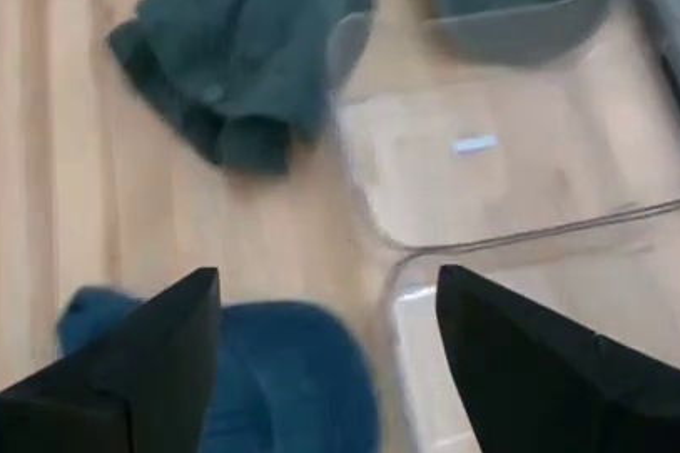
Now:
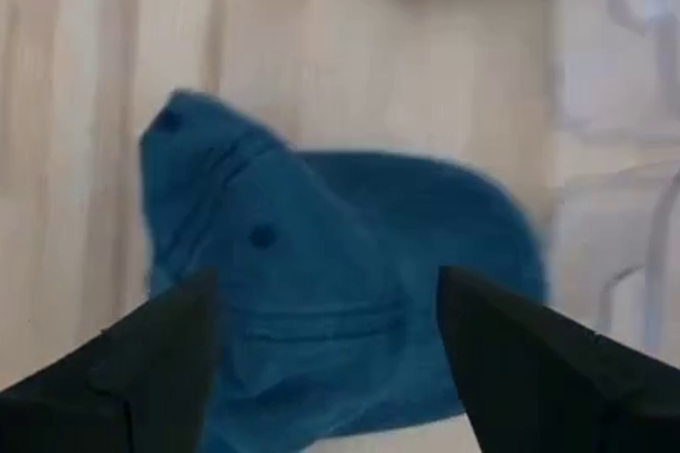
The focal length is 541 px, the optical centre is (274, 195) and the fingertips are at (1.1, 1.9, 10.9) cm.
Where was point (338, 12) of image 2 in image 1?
[195, 215]
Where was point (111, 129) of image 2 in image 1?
[41, 326]
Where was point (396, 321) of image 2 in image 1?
[260, 421]
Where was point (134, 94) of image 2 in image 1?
[58, 298]
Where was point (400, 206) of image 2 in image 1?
[255, 338]
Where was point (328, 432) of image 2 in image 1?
out of view
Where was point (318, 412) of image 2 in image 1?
out of view
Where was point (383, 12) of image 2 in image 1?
[227, 209]
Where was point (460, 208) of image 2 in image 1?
[299, 332]
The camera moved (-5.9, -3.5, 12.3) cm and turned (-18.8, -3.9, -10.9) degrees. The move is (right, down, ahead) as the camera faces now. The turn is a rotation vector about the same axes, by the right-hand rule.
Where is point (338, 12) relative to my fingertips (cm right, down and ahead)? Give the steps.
Match in image 1: (195, 215)
Lens distortion: small
Corrected for the turn = (195, 215) rotated by (18.8, 3.9, 10.9) degrees = (245, 22)
Disparity in x = 245 - 338 = -93 px
Pixels from centre = 245 - 274 = -29 px
Depth = (focal length × move right - pixels from centre × move ahead) / disparity = (541 × (-5.9) - (-29) × 12.3) / (-93) = (-3191.9 - (-356.7)) / (-93) = -2835.2 / (-93) = 30.5 cm
Right of the camera = (x - centre x) × depth / focal length = (338 - 274) × 30.5 / 541 = 3.6 cm
Down from the camera = (y - centre y) × depth / focal length = (12 - 195) × 30.5 / 541 = -10.3 cm
Offset = (right, down, depth) - fingertips = (3.6, -10.3, 30.5) - (1.1, 1.9, 10.9) = (2.5, -12.2, 19.6) cm
Would closing now pinch that exact spot? no
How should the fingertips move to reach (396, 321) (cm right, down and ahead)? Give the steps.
Match in image 1: (260, 421)
Lens distortion: small
Corrected for the turn = (260, 421) rotated by (18.8, 3.9, 10.9) degrees = (273, 230)
Disparity in x = 273 - 396 = -123 px
Pixels from centre = 273 - 274 = -1 px
Depth = (focal length × move right - pixels from centre × move ahead) / disparity = (541 × (-5.9) - (-1) × 12.3) / (-123) = (-3191.9 - (-12.3)) / (-123) = -3179.6 / (-123) = 25.9 cm
Right of the camera = (x - centre x) × depth / focal length = (396 - 274) × 25.9 / 541 = 5.8 cm
Down from the camera = (y - centre y) × depth / focal length = (321 - 195) × 25.9 / 541 = 6.0 cm
Offset = (right, down, depth) - fingertips = (5.8, 6.0, 25.9) - (1.1, 1.9, 10.9) = (4.7, 4.1, 15.0) cm
Would closing now pinch that exact spot? no
